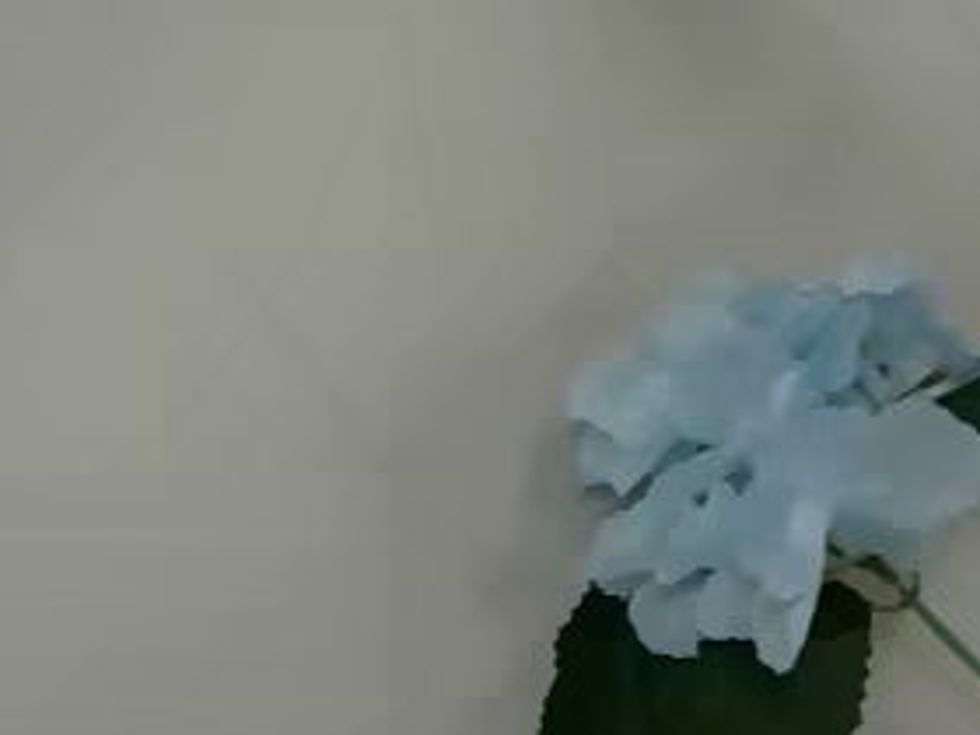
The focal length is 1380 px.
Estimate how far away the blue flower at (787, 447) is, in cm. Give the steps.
Real size ≈ 12.6 cm
Opposite edges: (595, 584), (952, 330)
Apparent size = sqrt((952 - 595)^2 + (584 - 330)^2) = 438 px
Depth = focal length * real size / apparent size = 1380 * 12.6 / 438 = 39.7 cm
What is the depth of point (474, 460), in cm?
40.6
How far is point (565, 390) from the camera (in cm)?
42.9
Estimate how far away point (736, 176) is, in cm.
49.7
